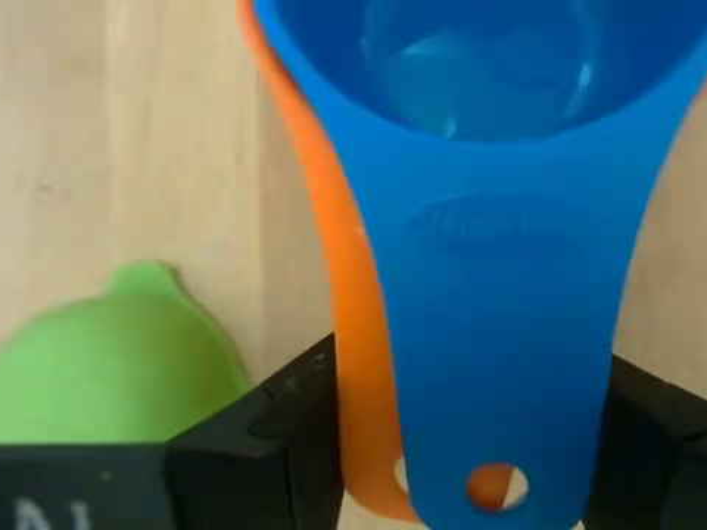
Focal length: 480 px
1. From the camera, how far is the spot at <270, 111>?
About 135 mm.
2. Checking: how far is the spot at <706, 61> from the spot at <246, 80>?
Around 113 mm, point to point.
3. what depth is the spot at <246, 80> at
138 mm or so.
4. Which is further into the scene, the spot at <706, 61> or the spot at <215, 230>?
The spot at <215, 230> is the more distant one.
5. Depth estimate for the spot at <607, 155>, please.
It's roughly 63 mm from the lens.
